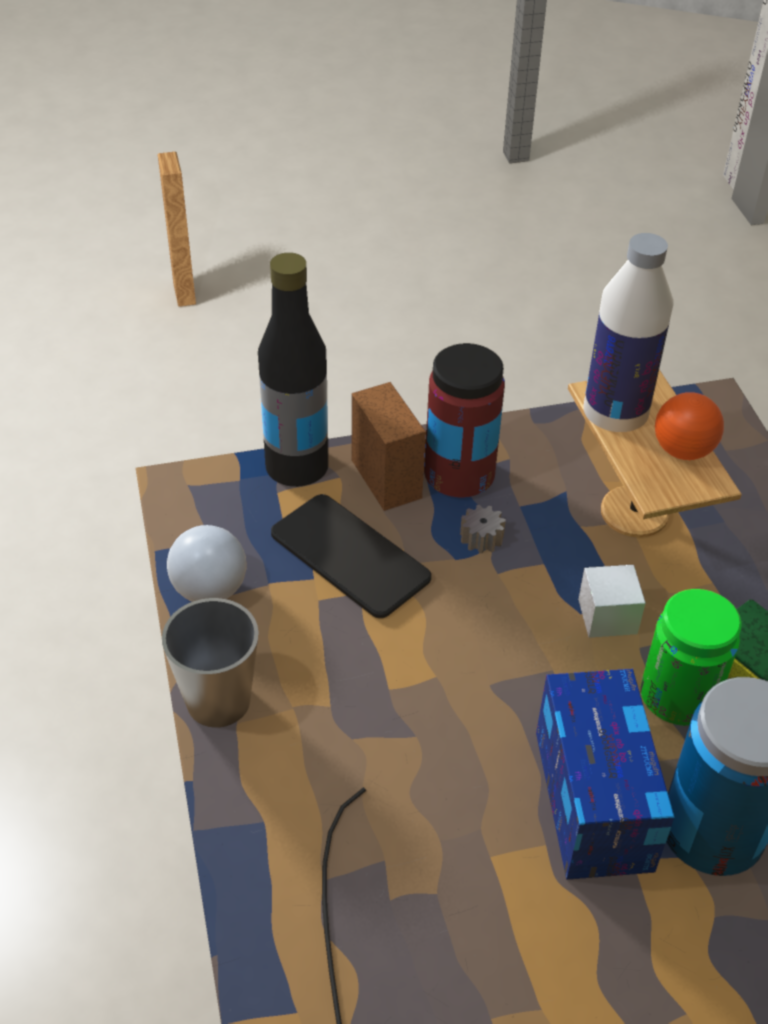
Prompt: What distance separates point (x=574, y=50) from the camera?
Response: 3685 mm

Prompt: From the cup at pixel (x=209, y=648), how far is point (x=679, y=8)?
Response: 3372 mm

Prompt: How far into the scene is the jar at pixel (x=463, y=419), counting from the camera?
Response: 1143 mm

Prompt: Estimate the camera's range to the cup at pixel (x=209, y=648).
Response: 1053 mm

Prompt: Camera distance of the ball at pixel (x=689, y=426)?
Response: 1080 mm

